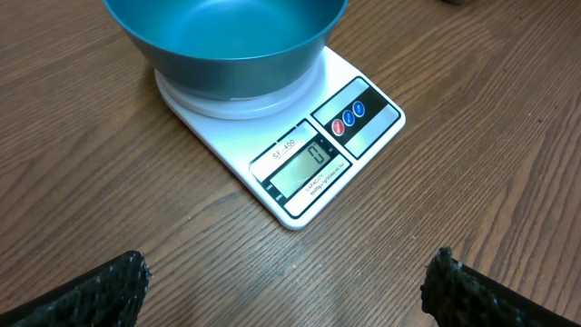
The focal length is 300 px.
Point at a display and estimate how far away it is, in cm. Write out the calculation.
Location: (310, 160)
Edges: (290, 159), (309, 179)
Span in pixels = sqrt((309 - 290)^2 + (179 - 159)^2) = 28 px
Actual span ≈ 2.1 cm
Depth = focal length * actual span / span in pixels = 300 * 2.1 / 28 = 22.5 cm
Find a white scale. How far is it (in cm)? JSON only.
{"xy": [297, 137], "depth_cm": 24.0}
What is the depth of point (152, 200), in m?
0.228
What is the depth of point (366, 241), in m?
0.229
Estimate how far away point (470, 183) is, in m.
0.260
